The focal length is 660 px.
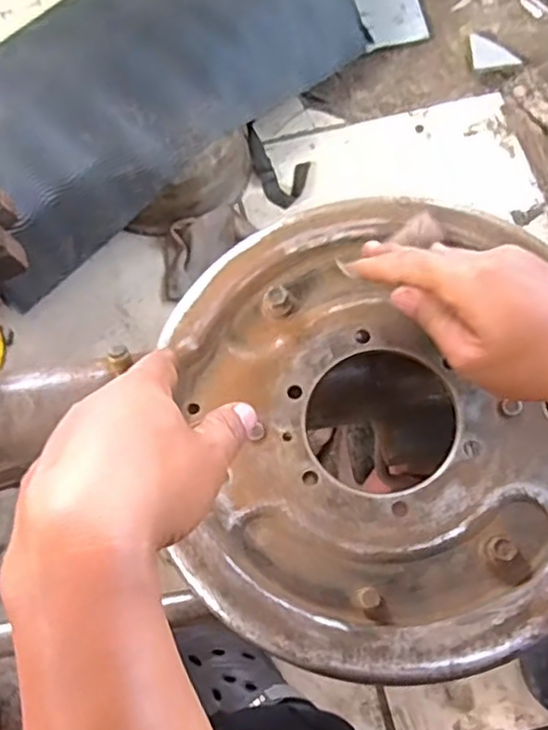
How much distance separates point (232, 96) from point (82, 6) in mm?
235

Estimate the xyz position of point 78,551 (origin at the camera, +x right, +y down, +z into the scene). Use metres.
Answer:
(-0.064, 0.061, 0.211)

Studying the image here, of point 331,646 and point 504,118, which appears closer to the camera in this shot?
point 331,646

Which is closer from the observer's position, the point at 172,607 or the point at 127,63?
the point at 172,607

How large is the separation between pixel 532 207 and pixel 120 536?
2.751 ft

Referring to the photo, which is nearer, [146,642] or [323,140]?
[146,642]

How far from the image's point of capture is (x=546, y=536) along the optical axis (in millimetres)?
376

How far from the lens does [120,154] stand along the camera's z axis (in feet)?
2.56

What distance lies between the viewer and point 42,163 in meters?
0.78

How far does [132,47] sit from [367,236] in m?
0.53

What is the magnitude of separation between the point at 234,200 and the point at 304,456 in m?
0.58

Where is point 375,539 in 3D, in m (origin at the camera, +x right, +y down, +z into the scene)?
(0.060, 0.104, 0.386)

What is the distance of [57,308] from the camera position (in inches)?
33.31

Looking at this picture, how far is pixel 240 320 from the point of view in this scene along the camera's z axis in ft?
1.48

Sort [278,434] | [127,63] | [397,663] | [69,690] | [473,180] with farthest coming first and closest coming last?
[473,180]
[127,63]
[278,434]
[397,663]
[69,690]

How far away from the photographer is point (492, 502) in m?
0.39

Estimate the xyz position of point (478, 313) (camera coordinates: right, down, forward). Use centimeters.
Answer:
(10.1, -2.4, 33.4)

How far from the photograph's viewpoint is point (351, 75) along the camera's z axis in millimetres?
994

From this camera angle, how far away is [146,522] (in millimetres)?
223

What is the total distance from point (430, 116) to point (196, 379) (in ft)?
2.24

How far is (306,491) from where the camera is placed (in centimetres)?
40.1

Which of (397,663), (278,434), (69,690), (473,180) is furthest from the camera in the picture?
(473,180)

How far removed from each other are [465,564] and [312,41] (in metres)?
0.72
